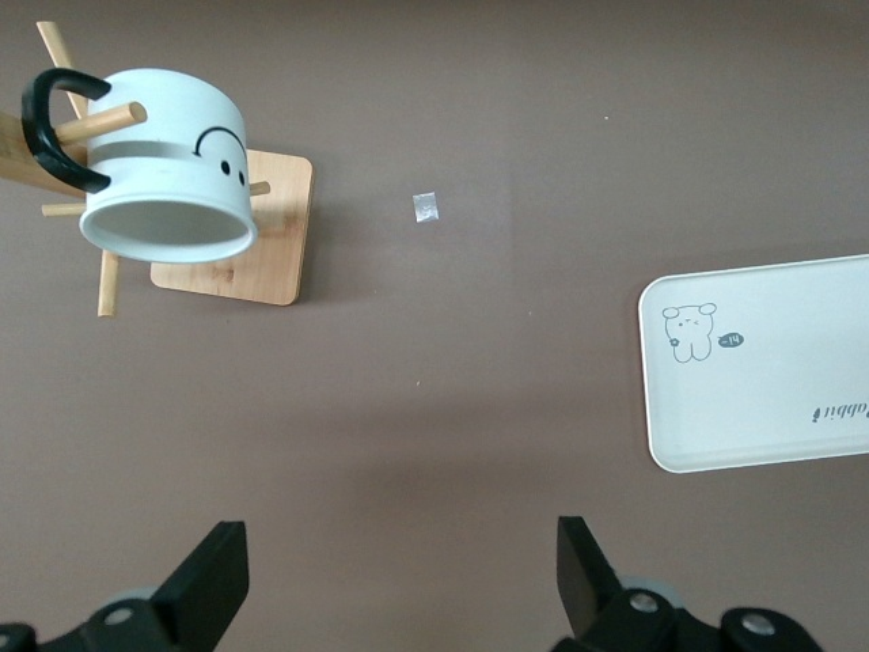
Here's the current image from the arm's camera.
distance left right from fingers to the white cup near (x=164, y=182) in m? -> left: 0.126m
Approach-axis distance from fingertips to the white cup near (x=164, y=182), please. I need it in m. -> around 0.107m
In the gripper's frame of reference, is the white cup near (x=164, y=182) up or down from the jaws' axis, and how much in m? -> up: 0.128m
